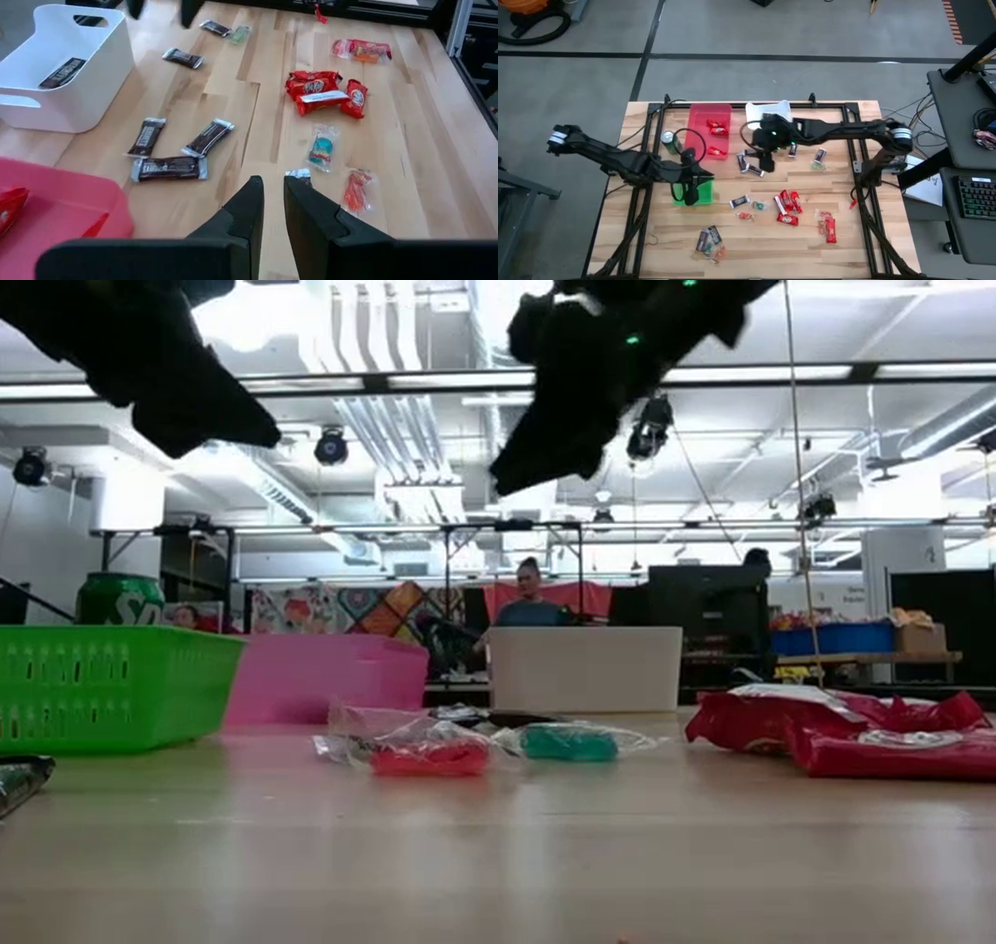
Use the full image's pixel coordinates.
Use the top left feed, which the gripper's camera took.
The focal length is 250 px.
the white basket at (x=55, y=72) fingertip range: 44.8cm
